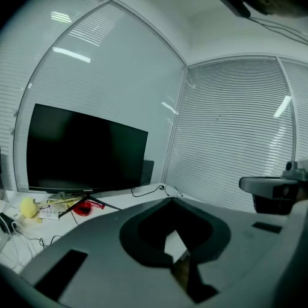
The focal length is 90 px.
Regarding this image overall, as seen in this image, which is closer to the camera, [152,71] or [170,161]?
[152,71]

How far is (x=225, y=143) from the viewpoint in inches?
24.20

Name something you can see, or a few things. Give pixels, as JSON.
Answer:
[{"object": "black monitor", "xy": [83, 149]}]

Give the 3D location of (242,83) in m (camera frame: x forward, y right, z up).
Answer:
(0.469, 0.799, 0.683)

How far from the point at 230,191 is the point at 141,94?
3.572 ft

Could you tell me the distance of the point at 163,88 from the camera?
31.47 inches

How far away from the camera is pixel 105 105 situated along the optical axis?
1.762ft

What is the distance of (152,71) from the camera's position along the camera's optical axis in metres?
0.673

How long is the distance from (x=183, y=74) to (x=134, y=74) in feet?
2.592

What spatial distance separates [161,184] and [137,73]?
1.083 metres

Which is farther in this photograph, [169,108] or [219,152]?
[169,108]

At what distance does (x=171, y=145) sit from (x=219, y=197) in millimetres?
720

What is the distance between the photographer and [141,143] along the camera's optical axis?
22.23 inches

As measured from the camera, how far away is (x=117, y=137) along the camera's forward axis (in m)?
0.468

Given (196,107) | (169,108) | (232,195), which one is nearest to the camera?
(232,195)

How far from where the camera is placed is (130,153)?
53.1 centimetres

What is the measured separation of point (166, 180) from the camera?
1026mm

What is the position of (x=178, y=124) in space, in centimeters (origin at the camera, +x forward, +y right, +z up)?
(97.6, 27.1, 34.1)
